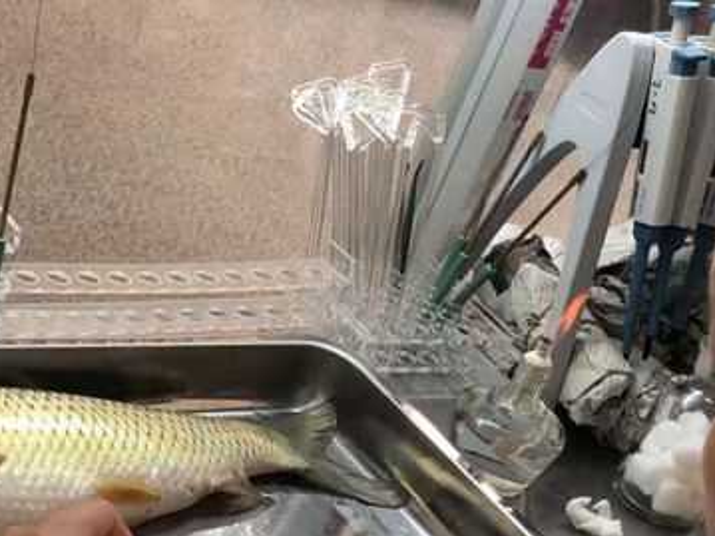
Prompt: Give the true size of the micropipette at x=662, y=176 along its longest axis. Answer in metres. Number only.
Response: 0.21

